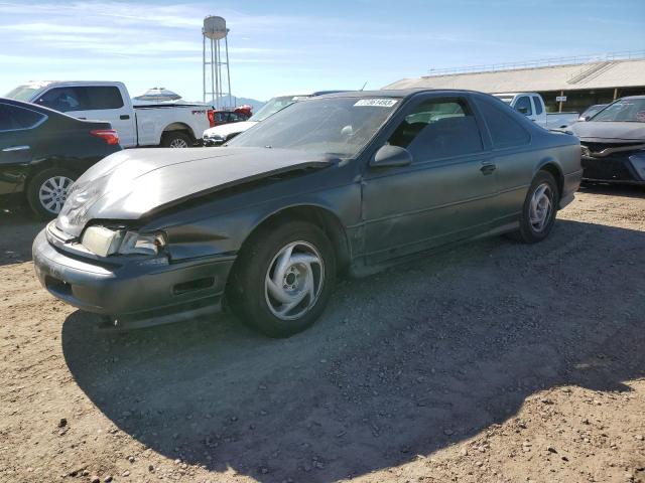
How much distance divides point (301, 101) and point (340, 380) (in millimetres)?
2785

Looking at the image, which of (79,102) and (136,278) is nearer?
(136,278)

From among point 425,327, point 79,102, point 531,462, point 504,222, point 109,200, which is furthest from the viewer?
point 79,102

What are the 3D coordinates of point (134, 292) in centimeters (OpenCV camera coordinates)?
(-96, 26, 270)

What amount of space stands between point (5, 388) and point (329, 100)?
3118 millimetres

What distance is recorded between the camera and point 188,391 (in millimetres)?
2791

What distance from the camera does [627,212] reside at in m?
6.99

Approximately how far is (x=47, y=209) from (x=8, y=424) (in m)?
4.63

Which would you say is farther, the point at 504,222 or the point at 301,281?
the point at 504,222

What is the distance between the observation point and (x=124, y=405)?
268cm

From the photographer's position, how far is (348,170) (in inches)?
139

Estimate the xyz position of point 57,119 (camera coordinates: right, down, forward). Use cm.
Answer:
(-334, -155, 669)

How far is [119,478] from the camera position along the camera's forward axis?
2184mm

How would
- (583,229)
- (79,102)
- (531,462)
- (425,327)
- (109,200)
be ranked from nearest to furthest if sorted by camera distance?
(531,462) → (109,200) → (425,327) → (583,229) → (79,102)

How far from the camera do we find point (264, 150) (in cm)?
385

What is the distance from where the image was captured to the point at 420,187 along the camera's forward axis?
3.94 m

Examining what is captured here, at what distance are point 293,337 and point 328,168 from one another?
1.12m

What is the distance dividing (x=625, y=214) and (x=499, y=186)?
3.22 metres

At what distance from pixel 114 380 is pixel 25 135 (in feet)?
15.6

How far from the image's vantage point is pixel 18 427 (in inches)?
98.7

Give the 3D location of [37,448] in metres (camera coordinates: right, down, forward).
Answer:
(-1.27, 0.92, 2.36)

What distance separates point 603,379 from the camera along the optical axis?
2.98 meters
